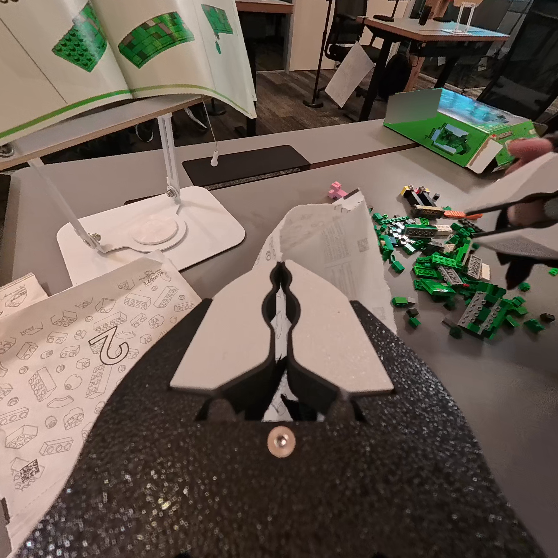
(1) Does the loose bricks at pixel (452, 265) appear deeper in the image than the tabletop at pixel (347, 145)?
(A) Yes (B) No
Solution: (B)
(2) Estimate the distance between the camera and the point at (256, 231).
(A) 244 millimetres (B) 371 millimetres
Solution: (B)
(3) Guess how far the torn paper bag at pixel (329, 241) is from the lens.
(A) 93 millimetres (B) 150 millimetres
Solution: (B)
(4) The point at (349, 46) is further than the point at (78, 209) by how much?
(A) 2285 millimetres (B) 1448 millimetres
Solution: (A)
(5) Distance of the point at (497, 302) from the lens?
(A) 432 millimetres (B) 278 millimetres (C) 178 millimetres (D) 673 millimetres
Solution: (B)
